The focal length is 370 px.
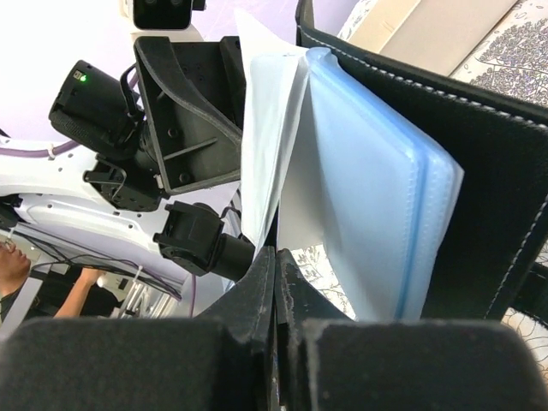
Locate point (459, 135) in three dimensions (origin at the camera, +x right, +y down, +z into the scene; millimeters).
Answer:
(49, -19, 98)

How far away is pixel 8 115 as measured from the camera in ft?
2.260

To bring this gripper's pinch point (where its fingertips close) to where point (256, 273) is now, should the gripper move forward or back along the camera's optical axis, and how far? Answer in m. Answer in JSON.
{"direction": "back", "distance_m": 0.039}

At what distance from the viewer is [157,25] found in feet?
0.864

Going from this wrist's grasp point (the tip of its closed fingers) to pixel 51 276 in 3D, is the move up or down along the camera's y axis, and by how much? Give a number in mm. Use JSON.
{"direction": "down", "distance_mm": 133}

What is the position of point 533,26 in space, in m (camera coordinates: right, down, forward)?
(0.219, -0.151, 0.308)

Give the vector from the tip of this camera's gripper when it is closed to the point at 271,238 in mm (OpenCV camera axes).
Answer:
(-2, -6, 5)

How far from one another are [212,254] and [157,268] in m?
0.399

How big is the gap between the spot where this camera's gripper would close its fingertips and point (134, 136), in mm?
232

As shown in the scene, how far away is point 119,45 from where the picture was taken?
2.261 ft

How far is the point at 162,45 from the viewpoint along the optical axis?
0.778 feet

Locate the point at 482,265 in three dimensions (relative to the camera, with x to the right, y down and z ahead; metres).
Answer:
(0.059, 0.017, 0.103)

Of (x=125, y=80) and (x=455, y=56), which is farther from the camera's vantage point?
(x=455, y=56)

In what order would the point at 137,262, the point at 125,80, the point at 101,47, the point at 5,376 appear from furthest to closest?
the point at 137,262, the point at 101,47, the point at 125,80, the point at 5,376

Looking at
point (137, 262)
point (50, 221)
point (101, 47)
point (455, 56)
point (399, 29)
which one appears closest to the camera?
point (399, 29)

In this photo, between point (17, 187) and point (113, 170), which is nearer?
point (113, 170)

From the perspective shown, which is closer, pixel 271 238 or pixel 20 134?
pixel 271 238

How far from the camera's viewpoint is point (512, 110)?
83 mm

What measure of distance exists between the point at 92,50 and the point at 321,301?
29.50 inches

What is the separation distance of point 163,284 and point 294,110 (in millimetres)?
818

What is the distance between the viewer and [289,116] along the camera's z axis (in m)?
0.142

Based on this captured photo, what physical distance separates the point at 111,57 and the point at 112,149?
0.455 metres

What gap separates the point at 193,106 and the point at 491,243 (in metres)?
0.168

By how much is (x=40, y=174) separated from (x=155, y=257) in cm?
47.5

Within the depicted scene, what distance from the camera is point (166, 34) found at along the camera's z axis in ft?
0.876

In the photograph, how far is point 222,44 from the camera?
26.4 cm

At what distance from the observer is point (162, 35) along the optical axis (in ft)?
0.873
